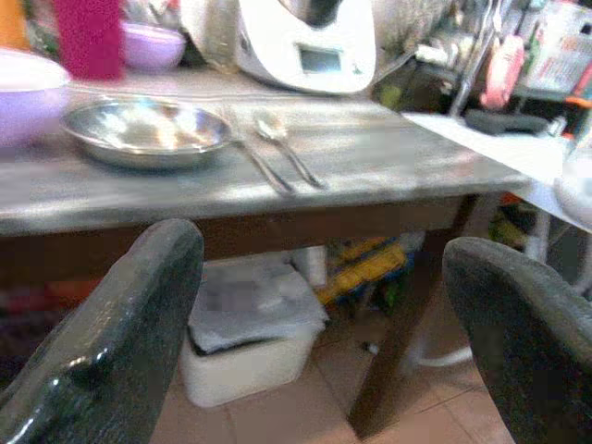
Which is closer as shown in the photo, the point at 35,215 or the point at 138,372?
the point at 138,372

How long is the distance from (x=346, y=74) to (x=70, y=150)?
1.925ft

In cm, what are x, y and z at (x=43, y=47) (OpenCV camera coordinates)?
(-43.9, -30.0, 64.3)

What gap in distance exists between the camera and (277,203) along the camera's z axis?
35.9 cm

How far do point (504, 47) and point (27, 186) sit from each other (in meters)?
0.942

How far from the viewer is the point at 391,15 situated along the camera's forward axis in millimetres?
1055

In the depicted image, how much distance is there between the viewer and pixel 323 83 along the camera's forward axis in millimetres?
764

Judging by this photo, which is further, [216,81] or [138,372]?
[216,81]

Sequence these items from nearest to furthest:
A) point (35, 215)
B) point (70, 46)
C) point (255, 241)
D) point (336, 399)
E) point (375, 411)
1. point (35, 215)
2. point (255, 241)
3. point (70, 46)
4. point (375, 411)
5. point (336, 399)

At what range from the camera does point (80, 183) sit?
0.315 m

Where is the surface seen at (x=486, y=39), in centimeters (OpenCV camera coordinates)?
(43.7, -42.5, 86.7)

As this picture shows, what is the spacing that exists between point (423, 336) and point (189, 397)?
0.582 m

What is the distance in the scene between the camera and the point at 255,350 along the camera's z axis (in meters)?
0.849

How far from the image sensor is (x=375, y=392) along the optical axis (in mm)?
838

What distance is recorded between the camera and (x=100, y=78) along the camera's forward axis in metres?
0.582

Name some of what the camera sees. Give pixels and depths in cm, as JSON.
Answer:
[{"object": "spoons", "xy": [269, 128], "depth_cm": 51.5}, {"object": "steel bowl", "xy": [144, 130], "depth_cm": 41.7}]

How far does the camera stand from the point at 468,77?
0.906 m

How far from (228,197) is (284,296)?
23.80 inches
